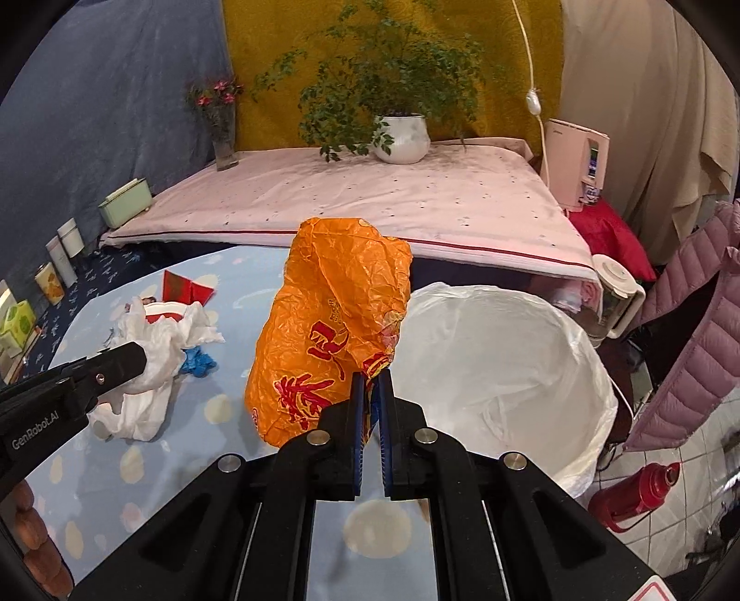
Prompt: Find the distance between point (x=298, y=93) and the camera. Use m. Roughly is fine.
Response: 0.81

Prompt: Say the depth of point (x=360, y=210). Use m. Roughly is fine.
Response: 0.47

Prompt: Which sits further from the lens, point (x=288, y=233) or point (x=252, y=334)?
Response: point (x=288, y=233)

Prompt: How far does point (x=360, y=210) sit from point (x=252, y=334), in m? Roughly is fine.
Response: 0.27

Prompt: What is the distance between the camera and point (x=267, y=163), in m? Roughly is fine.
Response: 0.88

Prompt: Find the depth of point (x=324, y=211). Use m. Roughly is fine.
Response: 0.48

